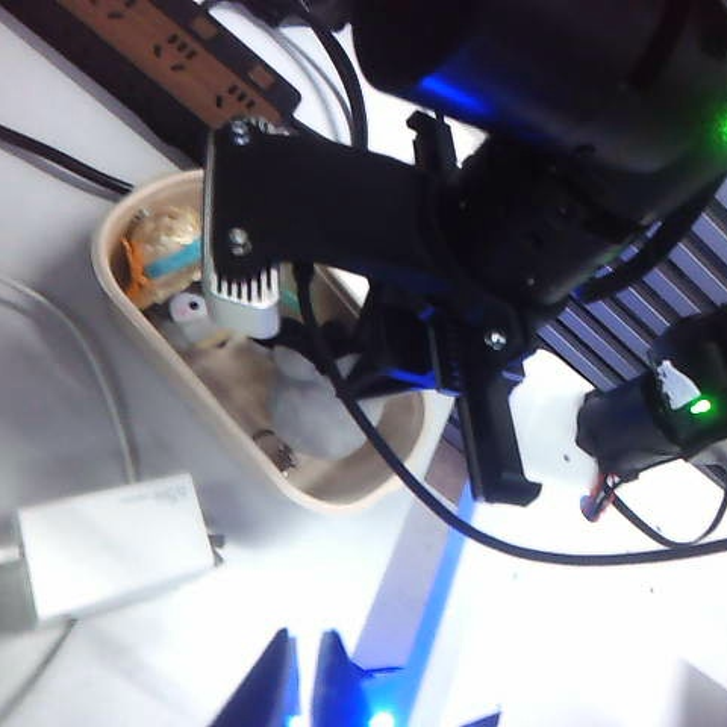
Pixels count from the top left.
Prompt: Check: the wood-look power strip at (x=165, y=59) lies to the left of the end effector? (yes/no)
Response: Yes.

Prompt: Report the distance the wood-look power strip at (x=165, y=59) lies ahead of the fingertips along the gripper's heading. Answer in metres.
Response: 0.357

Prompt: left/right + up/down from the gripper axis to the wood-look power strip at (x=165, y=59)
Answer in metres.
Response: 0.112 to the left, 0.041 up

